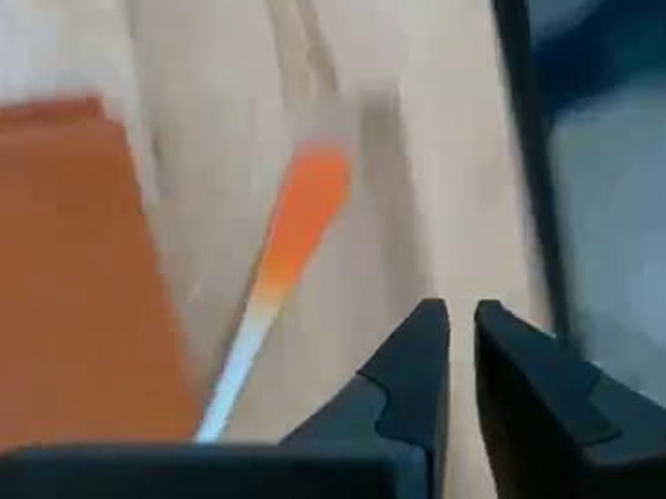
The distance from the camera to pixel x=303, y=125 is 202 millimetres.
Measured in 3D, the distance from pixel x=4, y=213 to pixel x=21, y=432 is 57 millimetres.
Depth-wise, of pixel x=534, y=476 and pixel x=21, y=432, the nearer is pixel x=534, y=476.
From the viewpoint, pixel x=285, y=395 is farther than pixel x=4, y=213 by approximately 34 millimetres.
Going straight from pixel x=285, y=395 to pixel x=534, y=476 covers 136 millimetres.
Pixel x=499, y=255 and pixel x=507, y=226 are 12 millimetres apart.
